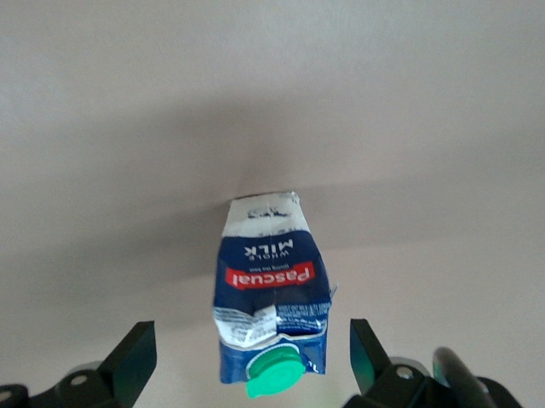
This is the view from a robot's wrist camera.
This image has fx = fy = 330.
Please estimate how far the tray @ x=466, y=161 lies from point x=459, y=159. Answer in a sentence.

I can't see the tray here.

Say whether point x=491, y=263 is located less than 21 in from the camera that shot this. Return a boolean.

True

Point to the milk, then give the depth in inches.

x=268, y=289, 7.6 in

